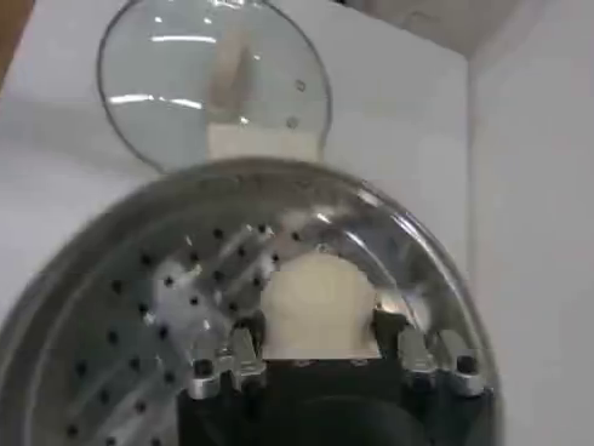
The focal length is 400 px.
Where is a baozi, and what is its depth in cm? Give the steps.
Location: (318, 306)
Endpoints: (261, 305), (375, 305)
Apparent size = 375 - 261 = 114 px
Actual size: about 6.0 cm
Depth = focal length * actual size / apparent size = 400 * 6.0 / 114 = 21.1 cm
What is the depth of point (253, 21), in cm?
54.3
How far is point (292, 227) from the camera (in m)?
0.32
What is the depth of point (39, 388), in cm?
23.1
